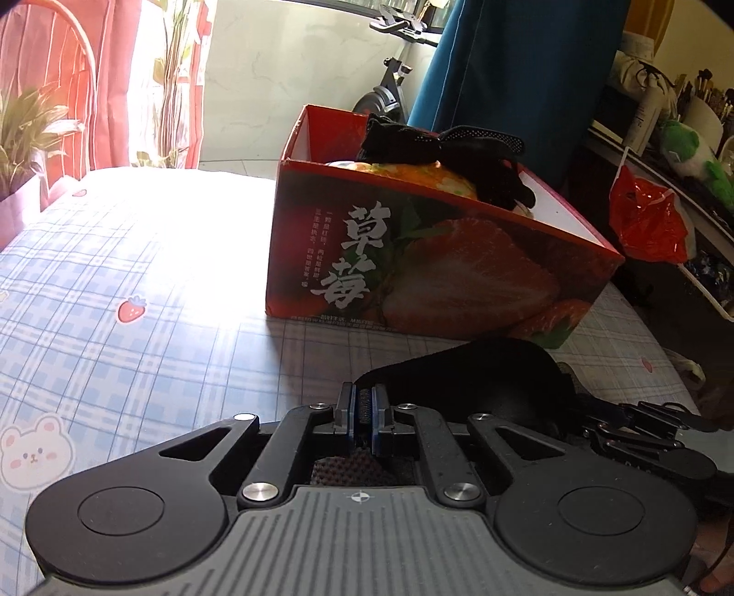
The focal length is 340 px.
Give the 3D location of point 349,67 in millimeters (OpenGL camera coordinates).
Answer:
(-69, 1424, -1649)

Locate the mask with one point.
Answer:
(482, 381)

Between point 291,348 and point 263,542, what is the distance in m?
0.21

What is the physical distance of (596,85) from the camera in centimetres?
36.6

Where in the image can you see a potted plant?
(28, 133)

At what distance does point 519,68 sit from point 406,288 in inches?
17.10

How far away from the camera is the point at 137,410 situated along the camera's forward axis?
0.589 ft

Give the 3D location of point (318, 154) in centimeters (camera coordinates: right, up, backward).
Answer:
(-5.3, 19.0, -38.8)

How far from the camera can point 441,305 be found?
10.68 inches

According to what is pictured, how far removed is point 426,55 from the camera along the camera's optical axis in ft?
4.66

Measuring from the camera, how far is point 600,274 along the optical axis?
26.0cm

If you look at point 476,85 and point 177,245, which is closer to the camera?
point 177,245

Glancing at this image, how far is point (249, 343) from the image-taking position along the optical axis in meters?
0.25

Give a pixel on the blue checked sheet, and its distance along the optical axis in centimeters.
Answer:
(115, 275), 25.5 centimeters

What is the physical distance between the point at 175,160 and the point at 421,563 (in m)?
0.95

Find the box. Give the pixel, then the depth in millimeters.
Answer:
(413, 257), 238 millimeters

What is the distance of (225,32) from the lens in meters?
1.25

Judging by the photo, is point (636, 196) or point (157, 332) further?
point (636, 196)

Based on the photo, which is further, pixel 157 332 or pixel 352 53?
pixel 352 53

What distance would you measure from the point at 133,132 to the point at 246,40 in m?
1.38

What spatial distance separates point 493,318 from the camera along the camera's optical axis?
0.29 metres
